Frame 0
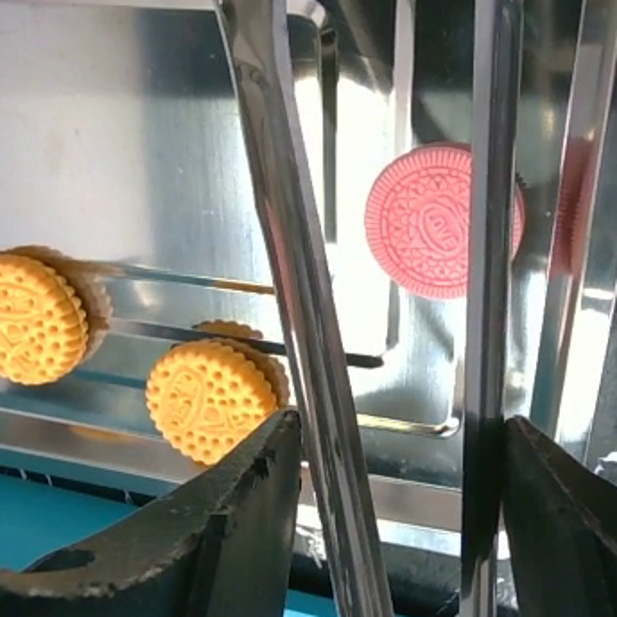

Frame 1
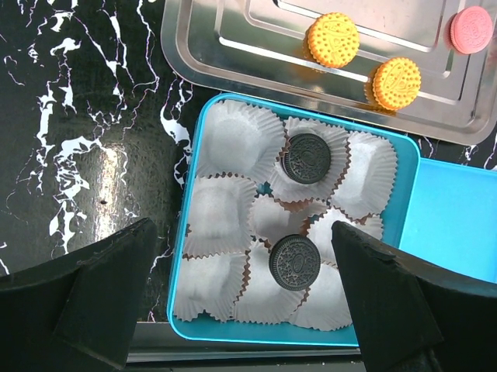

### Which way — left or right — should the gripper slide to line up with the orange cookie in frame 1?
right

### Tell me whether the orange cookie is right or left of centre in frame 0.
left

